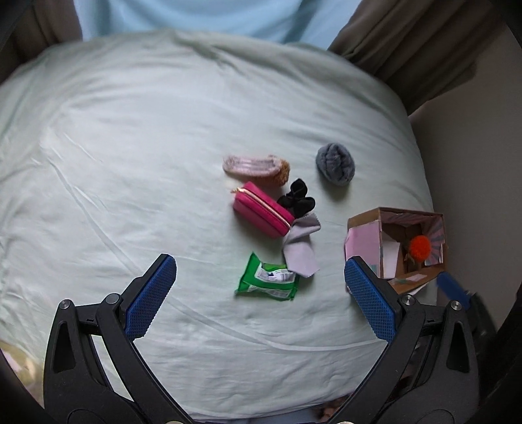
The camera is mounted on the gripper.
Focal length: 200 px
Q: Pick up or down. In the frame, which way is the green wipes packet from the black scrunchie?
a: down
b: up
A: a
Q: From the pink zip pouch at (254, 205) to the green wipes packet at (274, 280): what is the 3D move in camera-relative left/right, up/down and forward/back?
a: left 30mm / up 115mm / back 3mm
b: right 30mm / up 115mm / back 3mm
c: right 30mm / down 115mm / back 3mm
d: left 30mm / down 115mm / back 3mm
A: c
